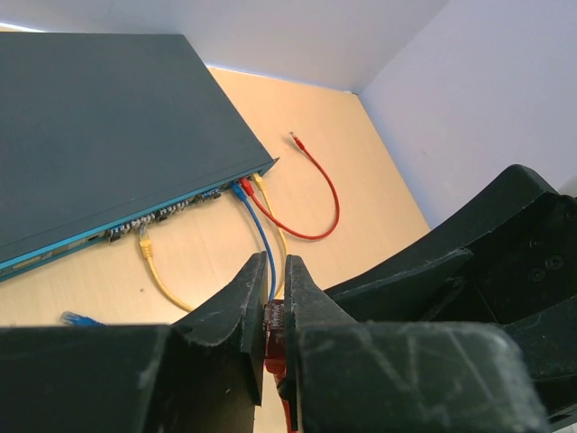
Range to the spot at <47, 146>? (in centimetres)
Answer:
The camera sees the spot at <47, 146> at a depth of 39.6 centimetres.
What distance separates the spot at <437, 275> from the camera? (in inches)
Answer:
The depth of the spot at <437, 275> is 5.8 inches.
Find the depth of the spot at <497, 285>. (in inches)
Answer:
Along the camera's viewing axis, the spot at <497, 285> is 5.8 inches out.
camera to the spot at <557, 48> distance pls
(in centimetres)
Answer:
The spot at <557, 48> lies at roughly 66.5 centimetres from the camera.
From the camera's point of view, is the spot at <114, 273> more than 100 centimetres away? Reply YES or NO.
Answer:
NO
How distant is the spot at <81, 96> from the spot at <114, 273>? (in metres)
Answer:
The direct distance between the spot at <114, 273> and the spot at <81, 96> works out to 0.233 metres.
